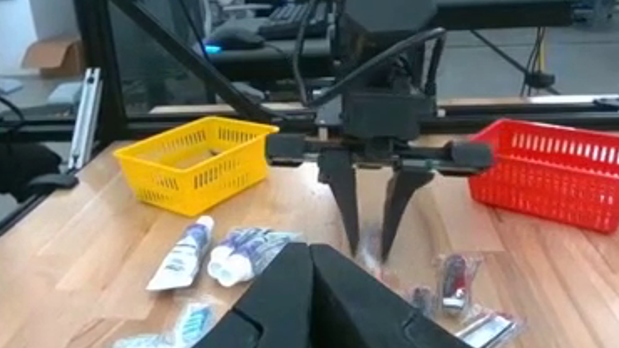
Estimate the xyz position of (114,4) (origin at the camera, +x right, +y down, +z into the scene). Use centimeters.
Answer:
(-26.4, -22.9, 70.9)

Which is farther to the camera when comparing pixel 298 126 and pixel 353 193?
pixel 298 126

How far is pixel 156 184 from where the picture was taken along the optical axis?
0.541m

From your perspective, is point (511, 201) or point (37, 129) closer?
point (511, 201)

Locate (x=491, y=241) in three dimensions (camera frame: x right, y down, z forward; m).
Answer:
(0.153, 0.058, 0.475)

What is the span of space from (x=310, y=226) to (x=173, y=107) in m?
0.467

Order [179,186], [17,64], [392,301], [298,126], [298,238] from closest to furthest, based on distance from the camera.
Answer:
[392,301], [298,238], [179,186], [298,126], [17,64]

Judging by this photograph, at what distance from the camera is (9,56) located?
5.102 meters

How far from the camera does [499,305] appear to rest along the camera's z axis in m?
0.393

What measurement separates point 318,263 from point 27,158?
0.791 metres

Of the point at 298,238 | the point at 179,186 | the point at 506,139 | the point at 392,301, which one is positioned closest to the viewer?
the point at 392,301

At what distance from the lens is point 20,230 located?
52.0 cm

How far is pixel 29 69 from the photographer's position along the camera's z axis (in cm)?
523.8

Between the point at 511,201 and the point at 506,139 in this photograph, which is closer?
the point at 511,201

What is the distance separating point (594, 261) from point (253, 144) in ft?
1.081

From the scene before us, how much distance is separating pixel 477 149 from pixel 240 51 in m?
0.713

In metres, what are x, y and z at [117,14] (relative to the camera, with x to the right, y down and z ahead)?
(-0.283, -0.235, 0.774)

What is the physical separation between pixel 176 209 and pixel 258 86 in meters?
0.575

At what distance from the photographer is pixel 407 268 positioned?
1.440 feet

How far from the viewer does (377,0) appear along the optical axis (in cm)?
38.3

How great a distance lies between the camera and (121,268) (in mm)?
449

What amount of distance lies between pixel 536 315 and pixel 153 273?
0.954 ft

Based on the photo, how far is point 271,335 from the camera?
6.7cm
